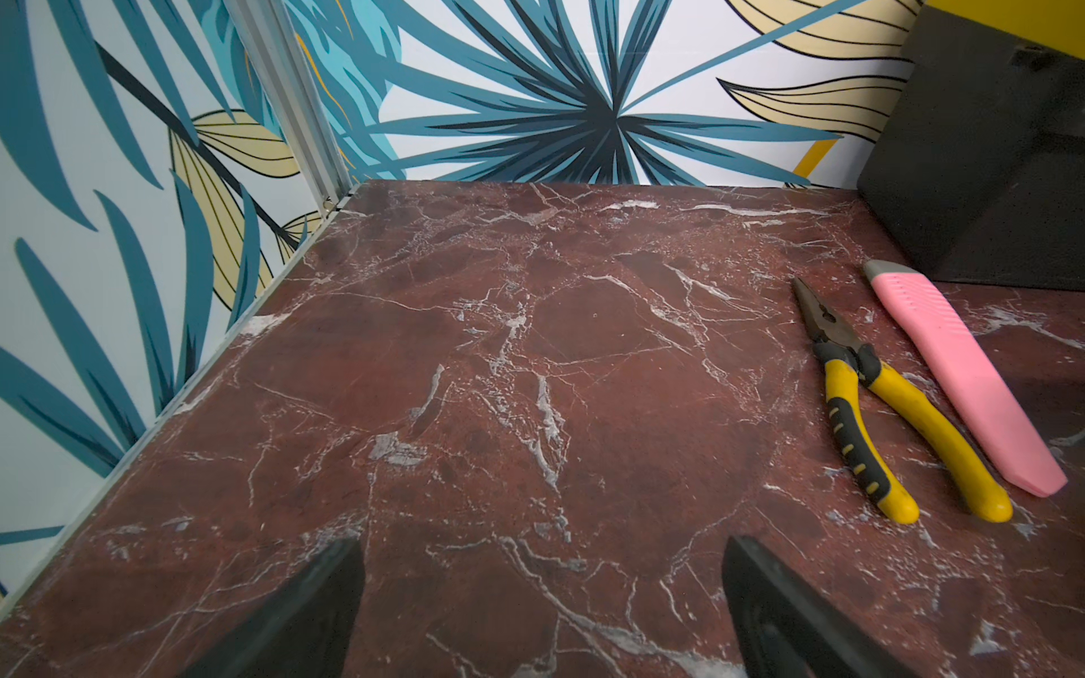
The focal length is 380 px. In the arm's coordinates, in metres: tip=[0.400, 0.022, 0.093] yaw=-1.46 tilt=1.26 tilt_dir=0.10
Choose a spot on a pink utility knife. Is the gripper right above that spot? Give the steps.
Pink utility knife: at (989, 408)
Where the gripper would land: (541, 627)
Offset right in the image ≈ 0.238 m
Offset up in the image ≈ 0.085 m
Image right, in the arm's axes = (cos(yaw), sin(yaw)) = (cos(-1.46), sin(-1.46)) = (0.111, -0.994)
Image up, in the arm's axes = (-sin(yaw), cos(yaw)) = (0.994, 0.111)
Move = offset right × image right + offset up × image up = 0.238 × (0.111, -0.994) + 0.085 × (0.994, 0.111) = (0.111, -0.227) m
New position = tip + move = (0.400, 0.022) + (0.111, -0.227) = (0.511, -0.205) m
Length of the move = √(0.111² + (-0.227)²) = 0.253 m
Lined up (within 0.02 m)? 0.253 ≥ 0.02, so no
